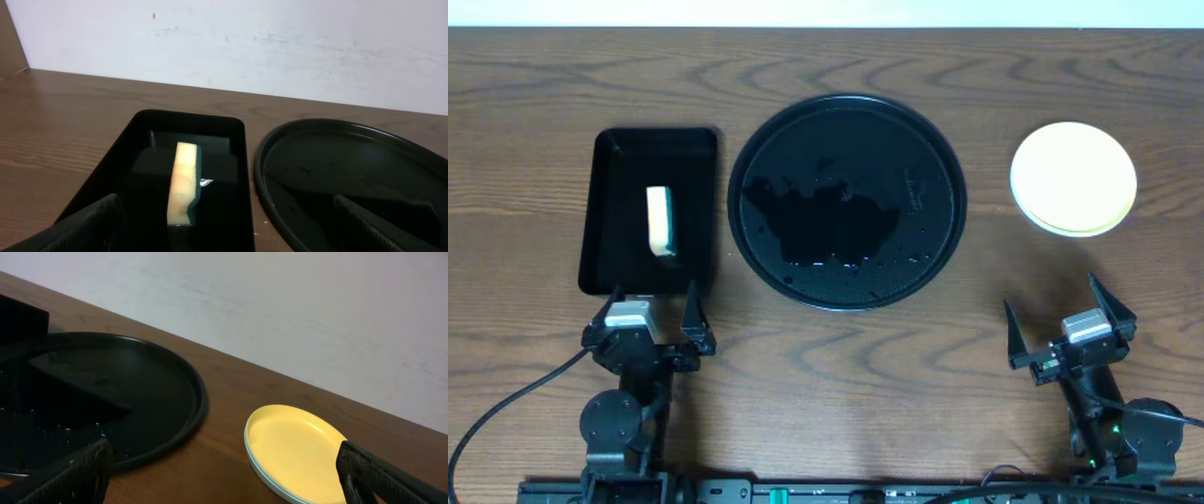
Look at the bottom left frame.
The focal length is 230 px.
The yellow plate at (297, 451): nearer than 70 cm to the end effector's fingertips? yes
